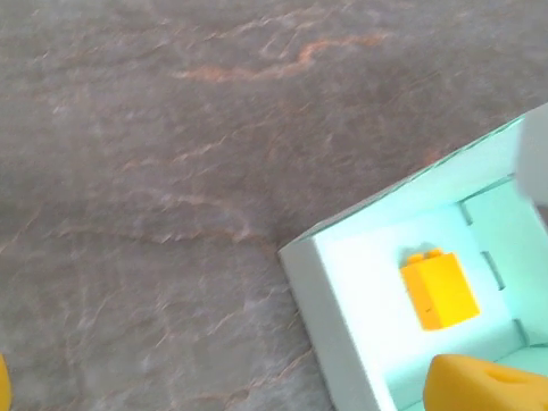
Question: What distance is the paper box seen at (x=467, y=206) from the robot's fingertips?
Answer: It measures 0.266 m.

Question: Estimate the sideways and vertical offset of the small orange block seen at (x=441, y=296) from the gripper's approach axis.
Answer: Shift 0.127 m right and 0.081 m down.

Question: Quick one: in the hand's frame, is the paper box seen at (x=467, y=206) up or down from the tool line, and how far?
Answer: Shift 0.054 m down.

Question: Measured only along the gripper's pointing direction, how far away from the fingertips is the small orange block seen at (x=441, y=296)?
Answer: The small orange block seen at (x=441, y=296): 0.136 m.

